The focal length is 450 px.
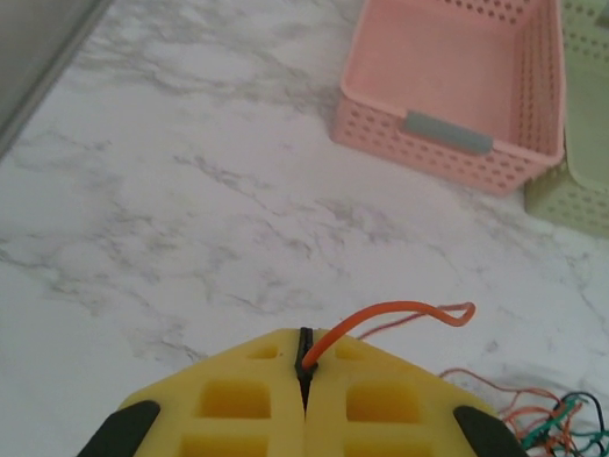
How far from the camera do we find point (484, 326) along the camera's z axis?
1.328 feet

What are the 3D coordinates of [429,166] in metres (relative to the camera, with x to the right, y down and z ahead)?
(0.126, -0.062, 0.457)

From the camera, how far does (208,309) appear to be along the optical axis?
0.37 metres

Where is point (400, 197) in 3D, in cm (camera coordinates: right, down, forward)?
(9.6, -3.1, 45.2)

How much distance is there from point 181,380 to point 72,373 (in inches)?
12.30

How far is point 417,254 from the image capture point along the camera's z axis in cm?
42.6

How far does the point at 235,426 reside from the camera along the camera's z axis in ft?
0.20

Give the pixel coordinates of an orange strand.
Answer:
(395, 307)

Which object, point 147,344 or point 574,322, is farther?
point 574,322

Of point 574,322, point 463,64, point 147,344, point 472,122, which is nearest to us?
point 147,344

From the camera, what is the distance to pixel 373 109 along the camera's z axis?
1.319 ft

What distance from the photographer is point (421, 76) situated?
531 mm

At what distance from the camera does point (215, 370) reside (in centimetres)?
7.5

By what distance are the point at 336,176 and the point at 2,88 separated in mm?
347

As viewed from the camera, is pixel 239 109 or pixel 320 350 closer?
pixel 320 350

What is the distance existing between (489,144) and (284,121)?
0.20m

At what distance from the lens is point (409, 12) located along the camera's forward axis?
0.58 meters

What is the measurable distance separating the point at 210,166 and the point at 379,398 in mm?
382
